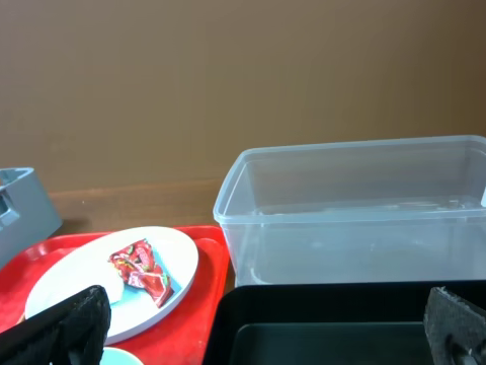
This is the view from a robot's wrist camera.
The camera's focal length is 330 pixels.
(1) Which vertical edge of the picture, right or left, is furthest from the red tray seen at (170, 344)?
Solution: Right
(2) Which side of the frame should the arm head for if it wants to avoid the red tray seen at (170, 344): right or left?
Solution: Right
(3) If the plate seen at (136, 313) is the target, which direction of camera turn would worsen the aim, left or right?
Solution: Right
